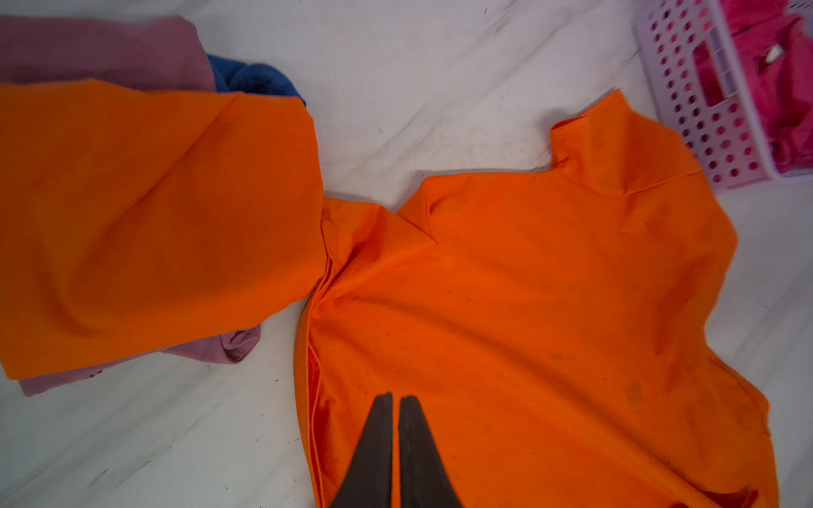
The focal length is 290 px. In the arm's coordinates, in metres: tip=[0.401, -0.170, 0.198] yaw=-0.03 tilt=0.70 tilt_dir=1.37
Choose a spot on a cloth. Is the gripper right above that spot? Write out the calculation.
Cloth: at (184, 184)
Going straight down, the gripper lands at: (373, 352)
Error right in the image ≈ -0.129 m
Error up in the image ≈ 0.109 m
Image right, in the arm's axes = (cos(yaw), sin(yaw)) = (cos(-0.03), sin(-0.03)) = (1.000, -0.030)
Image up, in the arm's axes = (-sin(yaw), cos(yaw)) = (0.030, 1.000)
Move = error right · image right + error up · image up = -0.129 · (1.000, -0.030) + 0.109 · (0.030, 1.000) = (-0.126, 0.113) m
Target = tip + move = (0.401, -0.170) + (-0.126, 0.113) = (0.275, -0.057) m
Distance to move = √((-0.126)² + 0.113²) = 0.169 m
Lined up (within 0.02 m)? 0.169 ≥ 0.02, so no
